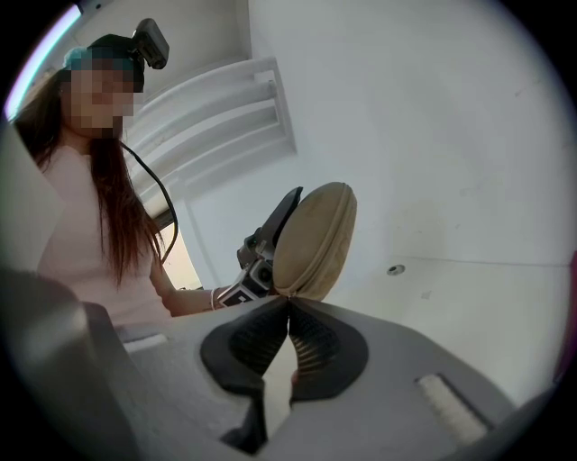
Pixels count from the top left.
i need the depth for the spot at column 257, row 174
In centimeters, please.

Around 99 centimeters.

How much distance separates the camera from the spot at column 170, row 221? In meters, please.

Around 1.19 meters.

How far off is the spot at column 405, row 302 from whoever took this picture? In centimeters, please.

Around 27 centimeters.

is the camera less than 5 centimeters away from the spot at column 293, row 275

Nope.

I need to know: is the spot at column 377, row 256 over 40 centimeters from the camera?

Yep.

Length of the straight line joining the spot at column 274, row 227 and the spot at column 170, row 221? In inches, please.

Around 64 inches.

